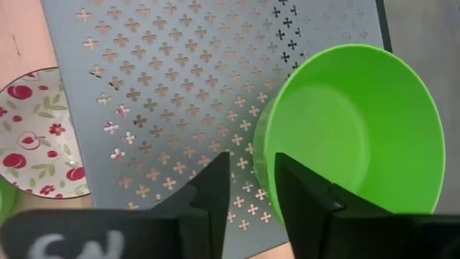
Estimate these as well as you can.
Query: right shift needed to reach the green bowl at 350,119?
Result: Yes.
